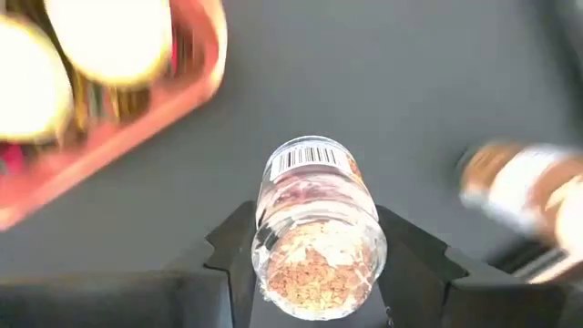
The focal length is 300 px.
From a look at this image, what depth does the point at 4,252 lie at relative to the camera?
25.4 cm

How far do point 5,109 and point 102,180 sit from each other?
12.8 centimetres

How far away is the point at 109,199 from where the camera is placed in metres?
0.254

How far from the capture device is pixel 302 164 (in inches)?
4.02

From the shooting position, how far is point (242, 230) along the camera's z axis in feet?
0.263

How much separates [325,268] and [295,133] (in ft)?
0.611

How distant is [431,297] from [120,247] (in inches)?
10.89

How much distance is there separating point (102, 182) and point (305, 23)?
21.7 centimetres

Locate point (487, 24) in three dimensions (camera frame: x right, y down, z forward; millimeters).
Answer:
(170, -123, 254)

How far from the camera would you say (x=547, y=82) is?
271mm

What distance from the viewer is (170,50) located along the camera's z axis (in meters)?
0.144

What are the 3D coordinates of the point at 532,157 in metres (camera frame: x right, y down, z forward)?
(0.171, -0.006, 0.209)

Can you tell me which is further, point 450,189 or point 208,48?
point 450,189

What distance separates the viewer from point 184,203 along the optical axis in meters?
0.261

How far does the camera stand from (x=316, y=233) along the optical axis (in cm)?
7.9

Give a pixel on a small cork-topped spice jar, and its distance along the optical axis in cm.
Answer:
(313,227), 7.9 cm

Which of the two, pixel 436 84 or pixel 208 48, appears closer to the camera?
pixel 208 48

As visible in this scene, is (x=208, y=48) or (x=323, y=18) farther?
(x=323, y=18)
